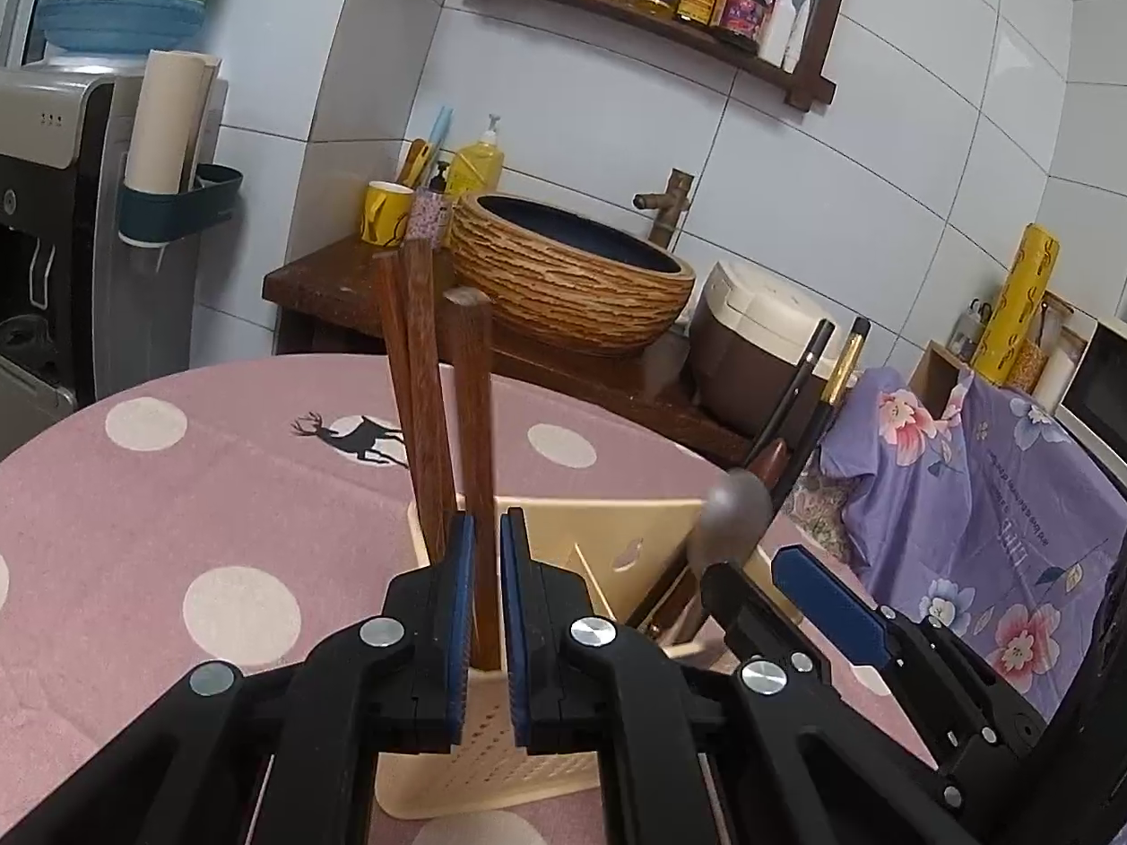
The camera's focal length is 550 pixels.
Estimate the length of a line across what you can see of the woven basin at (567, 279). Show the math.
Physical size ≈ 33.5 cm
Opposite edges: (451, 238), (674, 320)
Size in pixels = √((674 − 451)² + (320 − 238)²) = 238 px
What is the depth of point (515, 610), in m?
0.09
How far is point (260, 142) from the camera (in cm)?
68.9
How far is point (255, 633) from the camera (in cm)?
26.2
